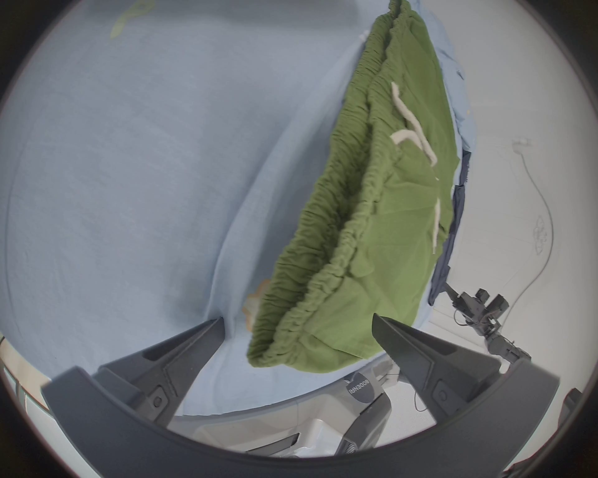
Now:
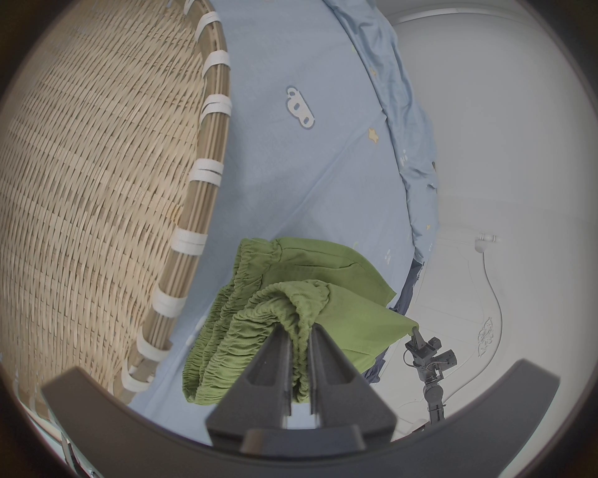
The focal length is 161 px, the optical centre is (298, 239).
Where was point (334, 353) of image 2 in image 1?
on the gripper
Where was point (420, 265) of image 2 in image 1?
[469, 153]
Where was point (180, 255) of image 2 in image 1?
moved
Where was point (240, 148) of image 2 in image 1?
out of view
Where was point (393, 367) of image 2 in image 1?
[459, 273]
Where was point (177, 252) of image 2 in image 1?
moved
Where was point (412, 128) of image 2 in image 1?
out of view
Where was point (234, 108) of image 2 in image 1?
out of view
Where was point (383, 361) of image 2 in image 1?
[449, 267]
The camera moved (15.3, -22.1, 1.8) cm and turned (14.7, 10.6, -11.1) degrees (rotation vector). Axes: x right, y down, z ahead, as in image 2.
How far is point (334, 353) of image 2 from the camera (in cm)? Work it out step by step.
Match in image 1: it moves with the camera, so can't triangulate
Depth by eye ≈ 6.2 cm
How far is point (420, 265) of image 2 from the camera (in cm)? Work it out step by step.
Match in image 1: (469, 153)
Lens distortion: too large to triangulate
Depth by eye ≈ 64.4 cm
